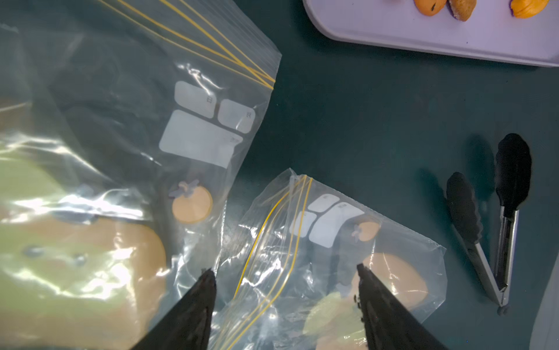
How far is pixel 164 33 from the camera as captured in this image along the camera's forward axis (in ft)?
0.390

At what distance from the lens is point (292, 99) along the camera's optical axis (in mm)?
167

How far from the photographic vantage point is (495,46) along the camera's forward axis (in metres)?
0.221

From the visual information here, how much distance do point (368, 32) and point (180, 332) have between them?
9.10 inches

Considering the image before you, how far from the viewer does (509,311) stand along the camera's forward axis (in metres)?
0.316

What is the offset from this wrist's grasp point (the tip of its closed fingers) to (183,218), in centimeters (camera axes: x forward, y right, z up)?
(5.1, -7.7, 1.7)

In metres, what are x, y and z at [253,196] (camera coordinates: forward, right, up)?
(0.171, -0.028, -0.021)

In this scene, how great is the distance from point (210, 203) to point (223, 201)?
0.033 feet

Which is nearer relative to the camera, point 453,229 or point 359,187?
point 359,187

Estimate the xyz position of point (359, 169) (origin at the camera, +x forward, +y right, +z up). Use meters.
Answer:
(0.197, 0.073, 0.001)

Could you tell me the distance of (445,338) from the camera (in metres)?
0.279

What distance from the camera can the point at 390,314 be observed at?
0.070 metres

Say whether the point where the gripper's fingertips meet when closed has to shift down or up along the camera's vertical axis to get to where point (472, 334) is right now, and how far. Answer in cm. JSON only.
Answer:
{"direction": "down", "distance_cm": 18.1}

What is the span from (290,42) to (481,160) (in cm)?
26.8

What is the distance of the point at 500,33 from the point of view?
0.220m

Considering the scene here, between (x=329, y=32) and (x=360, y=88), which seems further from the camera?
(x=360, y=88)

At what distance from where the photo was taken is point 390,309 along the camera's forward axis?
7.0 centimetres

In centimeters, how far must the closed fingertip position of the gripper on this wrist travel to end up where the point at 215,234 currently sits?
8.7

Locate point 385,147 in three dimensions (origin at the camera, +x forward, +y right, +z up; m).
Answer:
(0.201, 0.101, 0.022)

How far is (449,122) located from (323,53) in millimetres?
167

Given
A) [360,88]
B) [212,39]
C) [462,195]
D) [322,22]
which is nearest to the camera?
[212,39]

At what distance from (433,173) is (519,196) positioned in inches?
4.73

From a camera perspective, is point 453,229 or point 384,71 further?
point 453,229

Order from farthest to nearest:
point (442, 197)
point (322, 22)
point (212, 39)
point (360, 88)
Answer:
point (442, 197) → point (360, 88) → point (322, 22) → point (212, 39)

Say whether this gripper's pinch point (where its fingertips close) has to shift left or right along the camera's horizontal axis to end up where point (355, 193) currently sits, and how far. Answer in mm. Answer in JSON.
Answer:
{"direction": "right", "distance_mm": 69}

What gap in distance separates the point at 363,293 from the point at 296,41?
0.555 ft

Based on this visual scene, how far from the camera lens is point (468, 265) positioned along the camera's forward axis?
0.268 m
